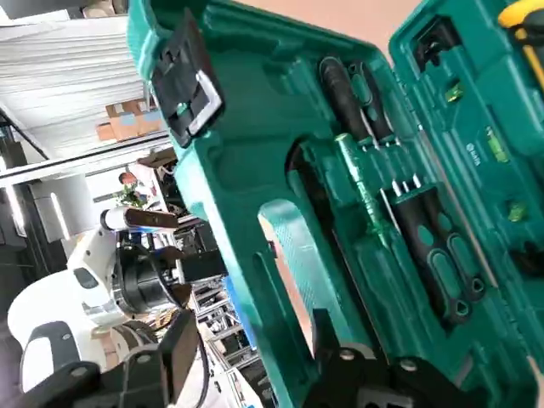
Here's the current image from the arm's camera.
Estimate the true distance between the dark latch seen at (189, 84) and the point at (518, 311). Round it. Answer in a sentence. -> In the real scene, the dark latch seen at (189, 84) and the point at (518, 311) are separated by 32 cm, point to point.
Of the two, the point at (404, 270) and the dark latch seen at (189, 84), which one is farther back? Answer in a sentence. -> Between the point at (404, 270) and the dark latch seen at (189, 84), the one lying at greater depth is the point at (404, 270).
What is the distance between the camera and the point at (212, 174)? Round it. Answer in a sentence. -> From where the picture was taken, the point at (212, 174) is about 15 cm away.
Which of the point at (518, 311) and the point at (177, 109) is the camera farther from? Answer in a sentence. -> Out of the point at (518, 311) and the point at (177, 109), the one further from the camera is the point at (518, 311).
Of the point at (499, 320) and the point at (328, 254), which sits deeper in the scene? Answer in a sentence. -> Depth comparison of the point at (499, 320) and the point at (328, 254): the farther is the point at (499, 320).
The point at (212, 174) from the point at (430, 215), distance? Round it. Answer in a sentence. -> The direct distance between the point at (212, 174) and the point at (430, 215) works out to 18 cm.
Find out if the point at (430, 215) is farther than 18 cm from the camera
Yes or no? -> yes
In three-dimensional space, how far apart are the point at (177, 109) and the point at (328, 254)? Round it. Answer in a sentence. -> The direct distance between the point at (177, 109) and the point at (328, 254) works out to 11 cm.
